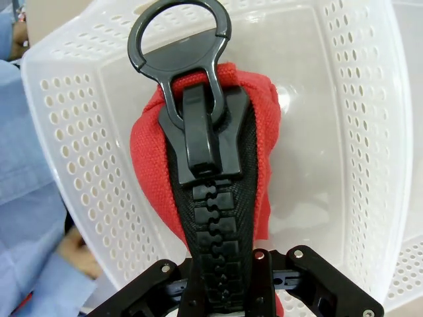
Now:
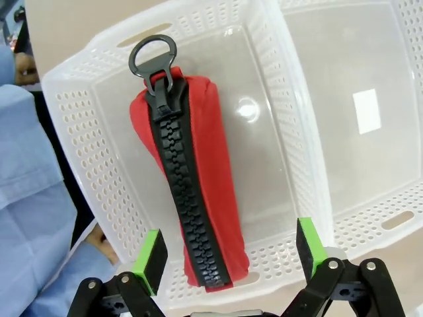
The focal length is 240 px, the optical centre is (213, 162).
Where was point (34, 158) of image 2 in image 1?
[22, 152]
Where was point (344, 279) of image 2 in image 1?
on the gripper
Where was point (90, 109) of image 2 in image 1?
[91, 101]
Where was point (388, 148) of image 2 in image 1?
out of view
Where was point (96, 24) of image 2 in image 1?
out of view
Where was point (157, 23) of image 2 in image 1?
out of view
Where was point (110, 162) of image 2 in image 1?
[114, 175]
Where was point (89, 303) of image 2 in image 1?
on the gripper
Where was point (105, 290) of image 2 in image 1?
on the gripper
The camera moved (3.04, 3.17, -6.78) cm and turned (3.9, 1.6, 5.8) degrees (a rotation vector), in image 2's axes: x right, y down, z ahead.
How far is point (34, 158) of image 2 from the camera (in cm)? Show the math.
In image 1: (22, 152)
Lens distortion: too large to triangulate
Estimated depth ~ 27.4 cm
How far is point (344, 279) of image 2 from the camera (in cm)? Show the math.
In image 1: it moves with the camera, so can't triangulate
Estimated depth ~ 8.2 cm
